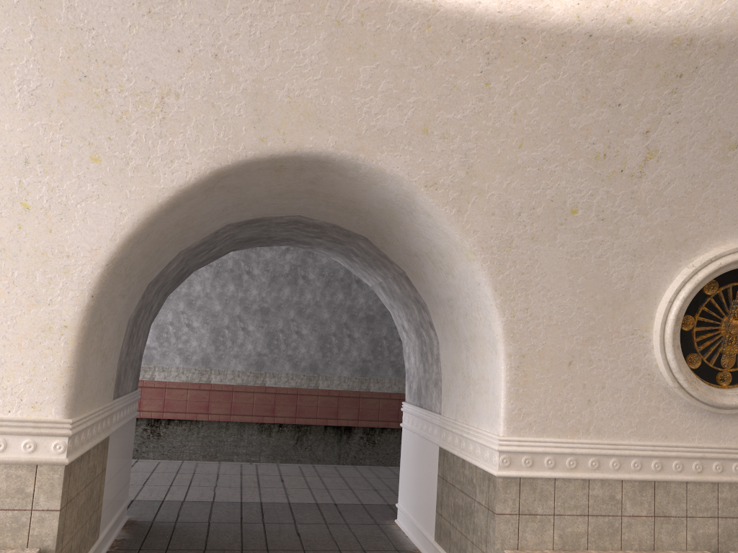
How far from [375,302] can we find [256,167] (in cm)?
843

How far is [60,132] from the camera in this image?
3.44 metres

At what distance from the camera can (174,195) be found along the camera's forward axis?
12.1 feet

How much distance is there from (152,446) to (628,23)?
10.7 metres

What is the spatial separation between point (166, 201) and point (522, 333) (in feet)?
7.89

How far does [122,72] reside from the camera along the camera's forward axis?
3.31 m

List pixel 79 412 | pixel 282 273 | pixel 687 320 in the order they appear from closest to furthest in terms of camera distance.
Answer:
pixel 79 412 < pixel 687 320 < pixel 282 273

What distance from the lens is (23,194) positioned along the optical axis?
355 cm

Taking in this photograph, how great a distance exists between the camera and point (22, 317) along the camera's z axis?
371 centimetres

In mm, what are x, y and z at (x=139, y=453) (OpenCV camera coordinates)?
(-4140, 3191, 11526)

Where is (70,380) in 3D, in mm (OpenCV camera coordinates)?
(-1762, 616, 3779)

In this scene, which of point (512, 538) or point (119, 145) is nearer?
point (119, 145)

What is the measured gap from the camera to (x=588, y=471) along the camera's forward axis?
4.35m

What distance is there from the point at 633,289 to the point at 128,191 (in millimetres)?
3284

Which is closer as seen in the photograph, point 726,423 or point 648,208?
point 648,208

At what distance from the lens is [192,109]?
3.47 metres

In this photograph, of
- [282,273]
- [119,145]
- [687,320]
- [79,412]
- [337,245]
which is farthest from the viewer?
[282,273]

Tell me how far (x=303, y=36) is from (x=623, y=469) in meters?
3.50

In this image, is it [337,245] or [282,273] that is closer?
[337,245]

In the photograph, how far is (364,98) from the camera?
3.53 metres

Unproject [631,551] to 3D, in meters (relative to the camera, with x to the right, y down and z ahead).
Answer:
(1.78, 1.86, 4.32)

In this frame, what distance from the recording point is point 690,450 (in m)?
4.50

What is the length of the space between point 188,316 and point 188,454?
8.30 ft
